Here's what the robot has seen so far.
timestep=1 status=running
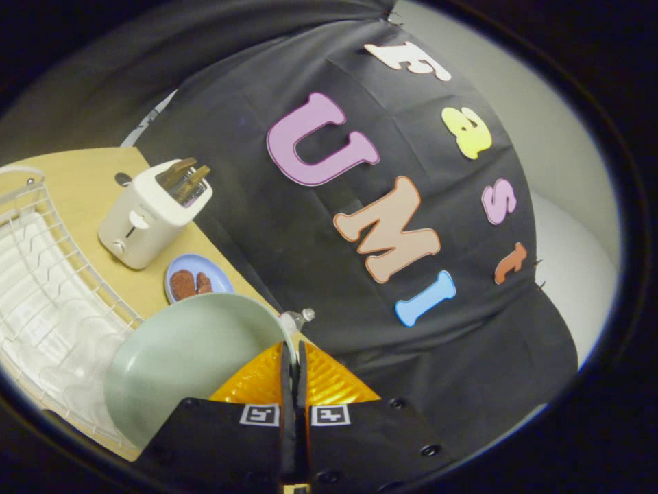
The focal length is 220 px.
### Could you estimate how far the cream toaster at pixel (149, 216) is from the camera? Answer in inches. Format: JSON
{"answer_in": 9.8}

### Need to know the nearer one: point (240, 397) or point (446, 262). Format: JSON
{"answer": "point (240, 397)"}

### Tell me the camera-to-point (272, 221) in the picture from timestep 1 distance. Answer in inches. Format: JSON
{"answer_in": 26.8}

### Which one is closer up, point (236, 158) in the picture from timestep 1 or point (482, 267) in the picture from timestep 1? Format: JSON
{"answer": "point (236, 158) in the picture from timestep 1"}

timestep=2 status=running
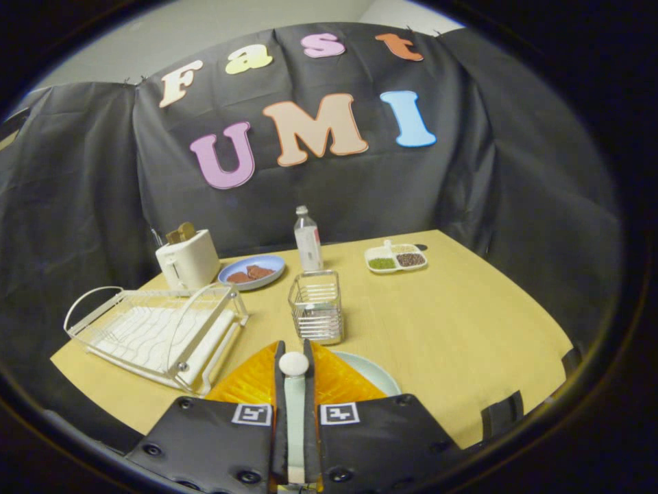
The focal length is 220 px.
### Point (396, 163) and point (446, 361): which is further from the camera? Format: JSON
{"answer": "point (396, 163)"}

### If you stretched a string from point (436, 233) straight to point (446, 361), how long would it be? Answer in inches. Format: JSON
{"answer_in": 21.5}

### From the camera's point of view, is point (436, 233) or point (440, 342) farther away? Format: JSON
{"answer": "point (436, 233)"}

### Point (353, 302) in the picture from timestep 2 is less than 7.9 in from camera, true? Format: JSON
{"answer": false}

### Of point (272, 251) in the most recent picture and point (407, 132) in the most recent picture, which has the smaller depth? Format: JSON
{"answer": "point (407, 132) in the most recent picture"}

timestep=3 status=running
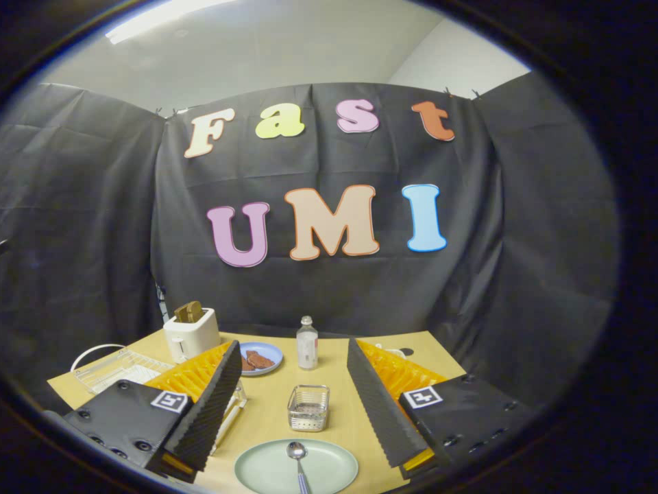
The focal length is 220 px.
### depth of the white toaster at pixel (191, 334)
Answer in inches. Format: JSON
{"answer_in": 18.9}

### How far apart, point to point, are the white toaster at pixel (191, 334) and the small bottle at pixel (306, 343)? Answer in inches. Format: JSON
{"answer_in": 12.4}

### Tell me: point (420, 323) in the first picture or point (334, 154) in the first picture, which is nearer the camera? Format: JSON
{"answer": "point (334, 154) in the first picture"}

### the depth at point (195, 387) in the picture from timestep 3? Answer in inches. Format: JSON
{"answer_in": 2.8}

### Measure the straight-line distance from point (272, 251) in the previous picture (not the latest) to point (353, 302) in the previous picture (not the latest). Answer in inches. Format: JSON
{"answer_in": 22.0}

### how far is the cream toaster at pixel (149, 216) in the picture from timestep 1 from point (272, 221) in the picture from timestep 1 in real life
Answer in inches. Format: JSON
{"answer_in": 17.5}

